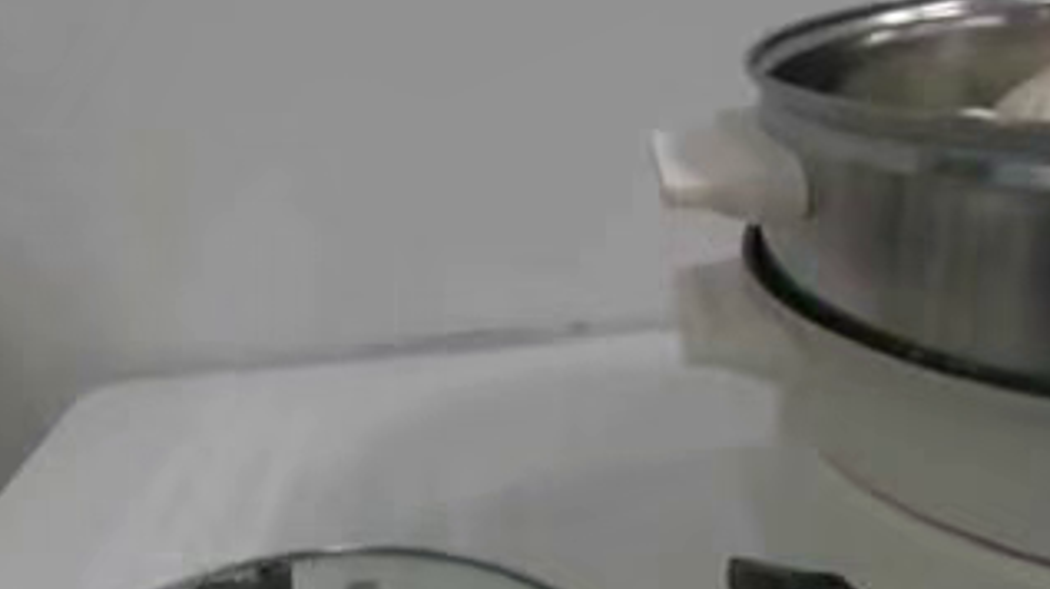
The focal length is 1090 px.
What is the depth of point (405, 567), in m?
0.494
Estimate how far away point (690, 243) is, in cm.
70.3
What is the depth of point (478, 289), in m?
0.720
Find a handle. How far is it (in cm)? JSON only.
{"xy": [730, 173], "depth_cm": 34.9}
